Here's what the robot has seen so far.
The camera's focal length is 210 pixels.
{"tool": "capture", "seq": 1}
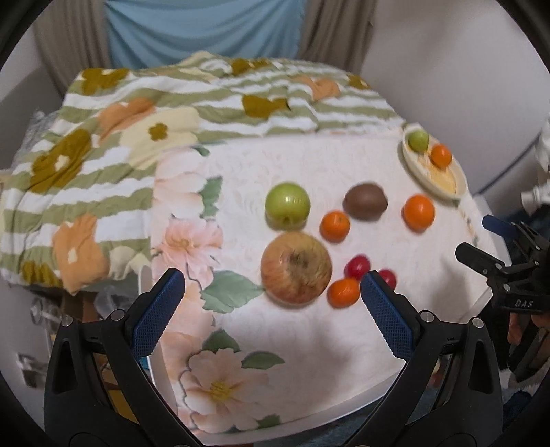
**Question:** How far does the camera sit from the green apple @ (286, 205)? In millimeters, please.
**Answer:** 233 mm

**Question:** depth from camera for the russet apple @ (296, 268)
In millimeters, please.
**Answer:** 180 mm

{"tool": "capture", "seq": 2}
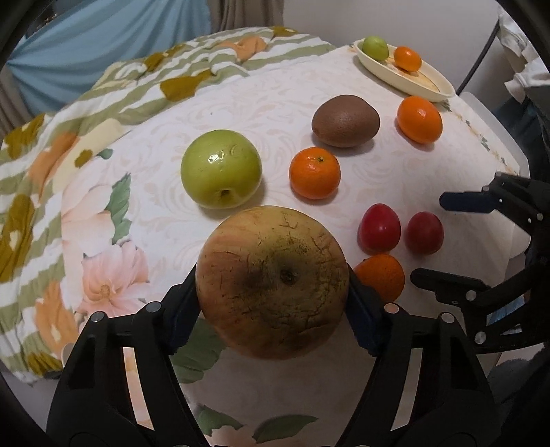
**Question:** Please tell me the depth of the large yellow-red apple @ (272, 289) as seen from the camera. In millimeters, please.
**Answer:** 71 mm

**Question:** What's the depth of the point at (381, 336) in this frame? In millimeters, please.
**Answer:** 61 mm

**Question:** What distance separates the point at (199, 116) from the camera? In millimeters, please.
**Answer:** 204 mm

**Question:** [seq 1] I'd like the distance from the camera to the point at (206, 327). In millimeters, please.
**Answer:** 192 mm

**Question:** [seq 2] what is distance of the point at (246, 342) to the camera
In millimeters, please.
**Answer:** 66 mm

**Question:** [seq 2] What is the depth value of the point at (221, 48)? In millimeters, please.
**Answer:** 602 mm

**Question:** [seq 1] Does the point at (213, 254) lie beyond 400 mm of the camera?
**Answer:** no

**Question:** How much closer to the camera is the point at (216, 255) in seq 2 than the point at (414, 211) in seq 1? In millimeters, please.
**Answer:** 193 mm

